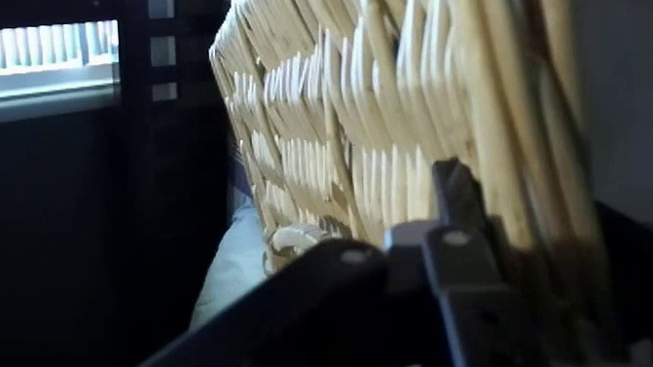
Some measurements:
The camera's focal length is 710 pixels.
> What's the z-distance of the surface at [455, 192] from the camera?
approx. 0.15 m
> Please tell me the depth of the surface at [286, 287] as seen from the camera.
approx. 0.11 m
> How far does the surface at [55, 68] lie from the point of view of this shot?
approx. 1.44 m
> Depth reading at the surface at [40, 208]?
approx. 1.51 m
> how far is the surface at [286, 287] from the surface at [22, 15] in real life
approx. 1.35 m
